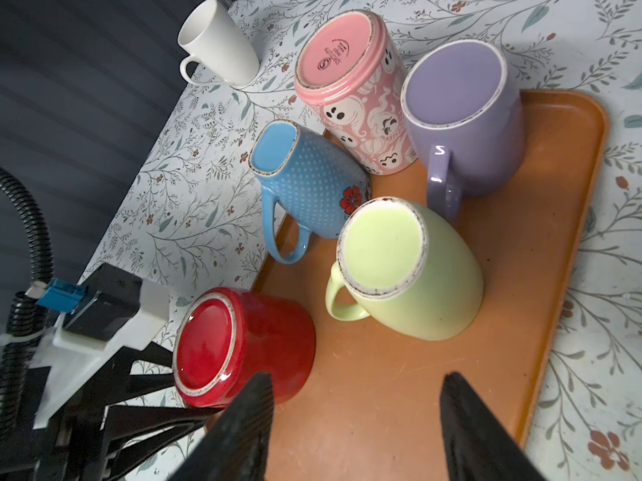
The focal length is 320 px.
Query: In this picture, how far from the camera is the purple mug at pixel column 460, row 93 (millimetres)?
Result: ~218 millimetres
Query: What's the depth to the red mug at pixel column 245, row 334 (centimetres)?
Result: ~23.3 centimetres
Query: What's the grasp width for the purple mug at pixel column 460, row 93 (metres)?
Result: ~0.078 metres
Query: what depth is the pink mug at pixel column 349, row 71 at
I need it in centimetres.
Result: ~22.9 centimetres
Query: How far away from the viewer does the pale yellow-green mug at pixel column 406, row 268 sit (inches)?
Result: ~6.7 inches
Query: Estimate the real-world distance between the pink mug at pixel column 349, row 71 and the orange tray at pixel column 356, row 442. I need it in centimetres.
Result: ~26.3 centimetres
